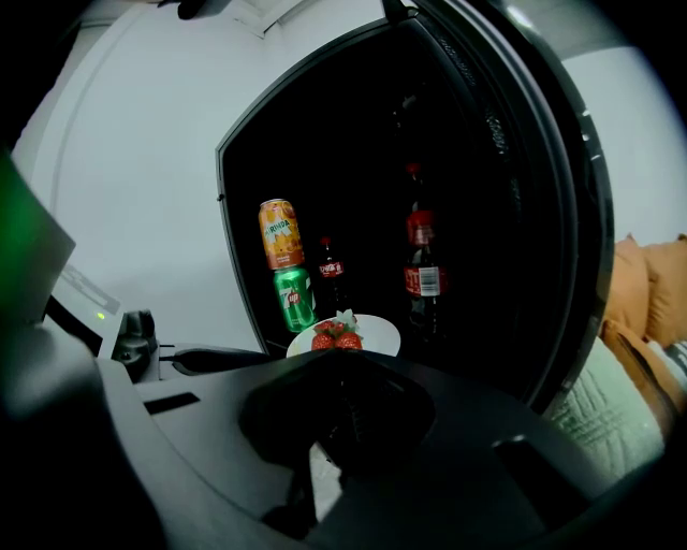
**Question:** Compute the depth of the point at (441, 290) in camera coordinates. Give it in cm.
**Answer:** 15.7 centimeters

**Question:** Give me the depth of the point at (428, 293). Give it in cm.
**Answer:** 16.2 centimeters

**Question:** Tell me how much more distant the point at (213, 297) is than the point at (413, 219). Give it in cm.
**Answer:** 29.1 centimeters

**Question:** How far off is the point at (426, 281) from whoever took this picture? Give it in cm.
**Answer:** 16.1 centimeters

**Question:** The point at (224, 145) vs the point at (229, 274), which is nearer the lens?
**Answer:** the point at (224, 145)

